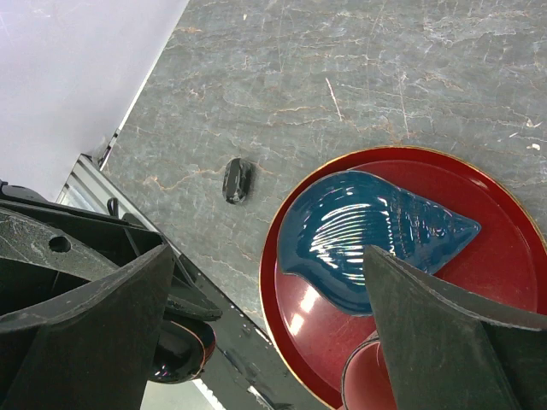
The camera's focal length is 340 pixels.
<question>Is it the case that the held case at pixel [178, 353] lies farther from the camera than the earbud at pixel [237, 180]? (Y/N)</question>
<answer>N.</answer>
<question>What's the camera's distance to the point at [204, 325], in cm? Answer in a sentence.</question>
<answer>The distance between the lens and the point at [204, 325] is 15.5 centimetres.</answer>
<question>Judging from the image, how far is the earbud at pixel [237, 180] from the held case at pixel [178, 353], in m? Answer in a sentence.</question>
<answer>The earbud at pixel [237, 180] and the held case at pixel [178, 353] sit about 0.347 metres from each other.</answer>
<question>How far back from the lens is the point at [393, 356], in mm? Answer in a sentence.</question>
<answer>The depth of the point at [393, 356] is 113 millimetres.</answer>
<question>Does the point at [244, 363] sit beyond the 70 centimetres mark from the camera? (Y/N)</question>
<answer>N.</answer>
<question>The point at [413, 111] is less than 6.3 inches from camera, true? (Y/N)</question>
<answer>N.</answer>
